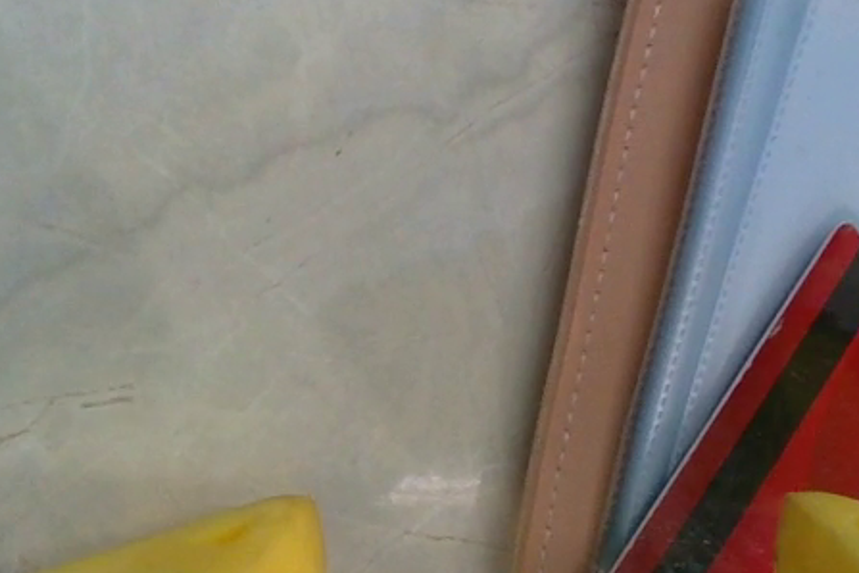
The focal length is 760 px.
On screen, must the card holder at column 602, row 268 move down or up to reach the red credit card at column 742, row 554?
Down.

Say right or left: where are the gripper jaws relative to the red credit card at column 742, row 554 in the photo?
Left.

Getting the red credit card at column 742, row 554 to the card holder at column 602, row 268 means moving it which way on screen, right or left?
Left.

